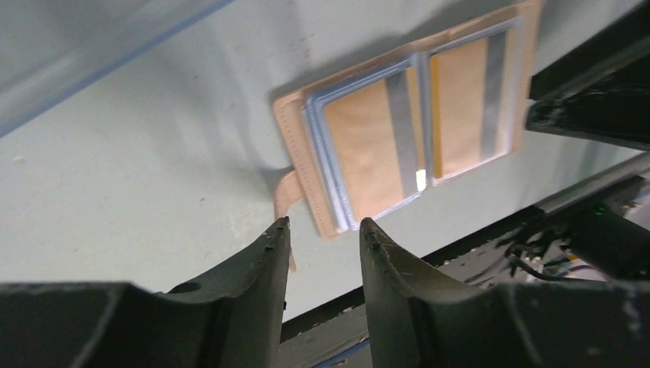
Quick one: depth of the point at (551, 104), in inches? Depth: 6.2 inches.
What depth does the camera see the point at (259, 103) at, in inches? Somewhere near 6.1 inches.
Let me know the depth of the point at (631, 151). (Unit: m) The point at (631, 151) sits about 0.363 meters away.
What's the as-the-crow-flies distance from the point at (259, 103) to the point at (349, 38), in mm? 53 millimeters or so.
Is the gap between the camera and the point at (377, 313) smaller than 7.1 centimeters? no
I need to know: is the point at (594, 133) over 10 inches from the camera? no
